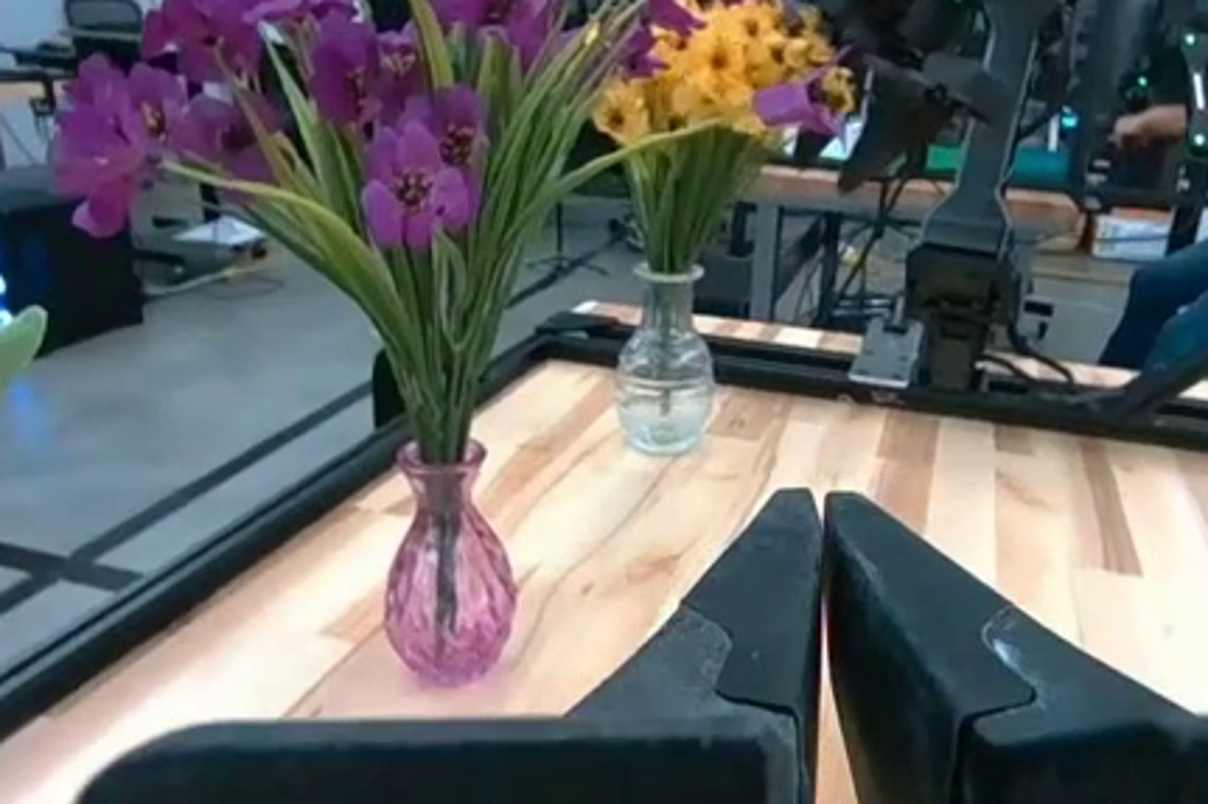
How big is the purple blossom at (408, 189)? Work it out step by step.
Physical span ≈ 3.1 cm
Edges: (379, 130), (433, 238)
Span in pixels = √((433 - 379)² + (238 - 130)²) = 121 px
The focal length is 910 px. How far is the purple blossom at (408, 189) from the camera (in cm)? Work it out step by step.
Depth = focal length · physical span / span in pixels = 910 · 3.1 / 121 = 23.3 cm
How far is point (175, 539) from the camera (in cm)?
201.7
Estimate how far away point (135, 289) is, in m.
3.219
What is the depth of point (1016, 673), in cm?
6.3
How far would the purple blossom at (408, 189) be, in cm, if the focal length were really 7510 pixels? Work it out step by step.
Depth = focal length · physical span / span in pixels = 7510 · 3.1 / 121 = 192.4 cm
